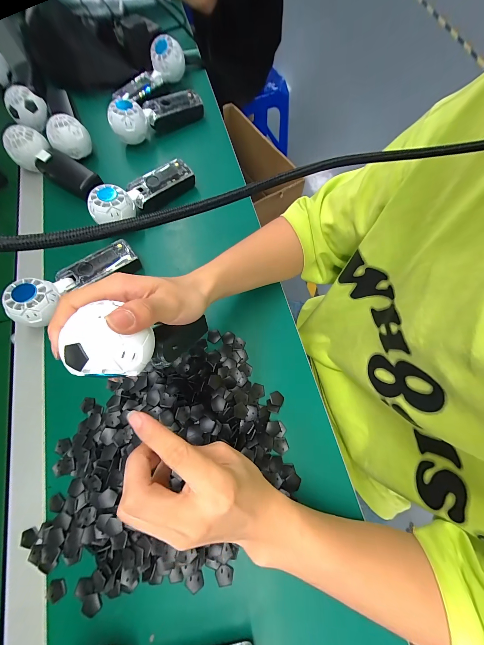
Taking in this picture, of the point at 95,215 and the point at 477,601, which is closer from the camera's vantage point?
the point at 477,601

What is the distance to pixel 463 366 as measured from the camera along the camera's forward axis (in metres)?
0.211

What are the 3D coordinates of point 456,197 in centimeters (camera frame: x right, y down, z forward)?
(17.2, -10.1, 20.0)

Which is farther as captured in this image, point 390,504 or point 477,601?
point 390,504

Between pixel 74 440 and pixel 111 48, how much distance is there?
0.754 m

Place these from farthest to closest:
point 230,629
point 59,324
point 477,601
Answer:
1. point 230,629
2. point 477,601
3. point 59,324

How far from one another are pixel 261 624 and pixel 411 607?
14.6 cm

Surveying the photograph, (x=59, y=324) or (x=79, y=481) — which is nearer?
(x=59, y=324)

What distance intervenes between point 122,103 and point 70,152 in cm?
12.2

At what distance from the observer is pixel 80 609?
0.256 metres

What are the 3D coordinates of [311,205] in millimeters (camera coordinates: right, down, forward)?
(95, -160, 341)

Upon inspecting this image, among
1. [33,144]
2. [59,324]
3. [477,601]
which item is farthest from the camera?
[33,144]

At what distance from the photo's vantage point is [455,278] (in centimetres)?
20.9

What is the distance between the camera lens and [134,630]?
252 mm

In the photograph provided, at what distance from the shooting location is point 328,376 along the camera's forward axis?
0.488 m

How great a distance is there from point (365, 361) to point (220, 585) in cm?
32.1

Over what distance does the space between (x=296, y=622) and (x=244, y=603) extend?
0.057m

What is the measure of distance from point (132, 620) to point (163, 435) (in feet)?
0.807

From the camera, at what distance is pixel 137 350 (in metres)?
0.182

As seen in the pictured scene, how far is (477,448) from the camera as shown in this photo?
21.9cm

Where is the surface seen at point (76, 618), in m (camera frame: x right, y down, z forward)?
(-0.167, 0.299, 0.252)

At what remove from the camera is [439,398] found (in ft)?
0.840

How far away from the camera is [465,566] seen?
0.752 feet
